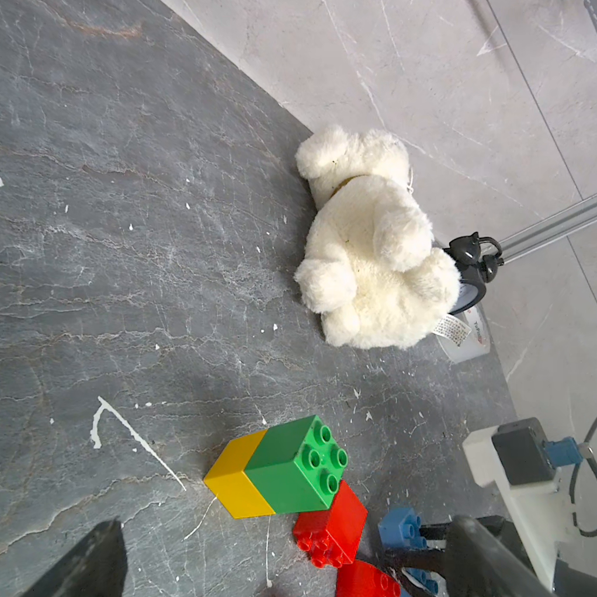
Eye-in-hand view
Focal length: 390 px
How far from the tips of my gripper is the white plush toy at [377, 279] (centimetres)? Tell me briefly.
The white plush toy at [377, 279] is located 29.2 cm from the end effector's fingertips.
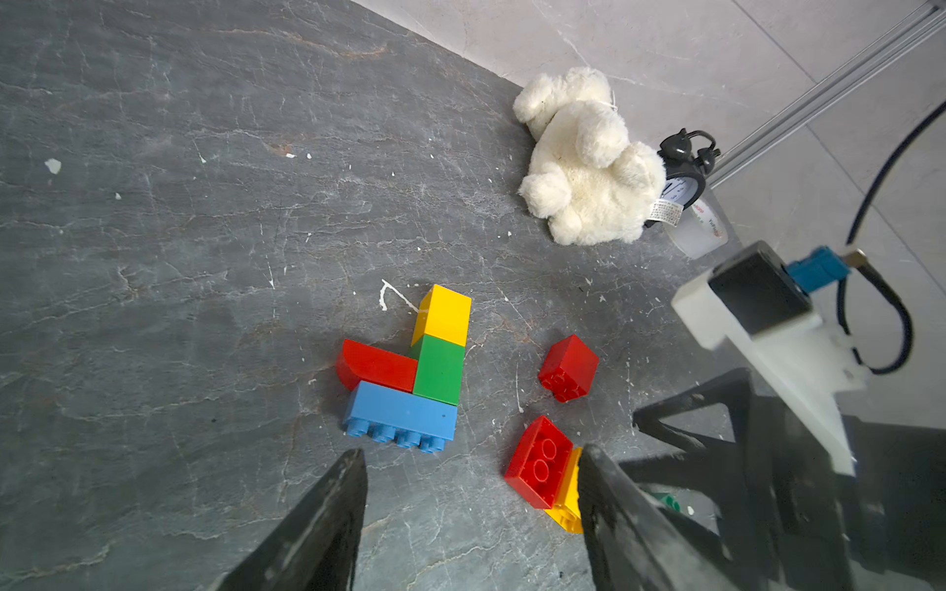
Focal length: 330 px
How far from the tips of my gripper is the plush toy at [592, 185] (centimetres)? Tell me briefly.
The plush toy at [592, 185] is located 33.6 cm from the end effector's fingertips.
